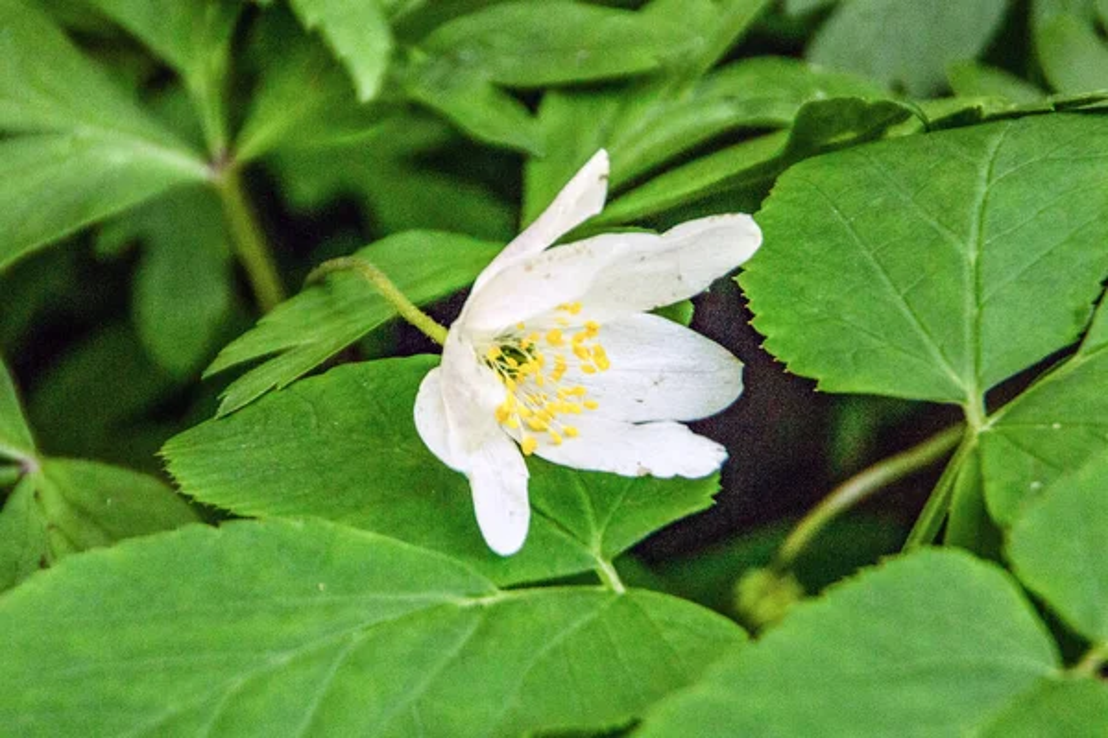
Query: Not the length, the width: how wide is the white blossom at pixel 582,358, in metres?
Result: Roughly 0.03m
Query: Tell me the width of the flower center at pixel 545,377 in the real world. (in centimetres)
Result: Roughly 1cm
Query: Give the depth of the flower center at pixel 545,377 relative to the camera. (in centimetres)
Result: Roughly 14cm
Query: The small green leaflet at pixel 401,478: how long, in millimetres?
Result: Roughly 42mm
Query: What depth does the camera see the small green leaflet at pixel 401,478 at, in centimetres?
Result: Roughly 13cm
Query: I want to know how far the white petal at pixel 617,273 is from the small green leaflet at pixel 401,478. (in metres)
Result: Roughly 0.02m
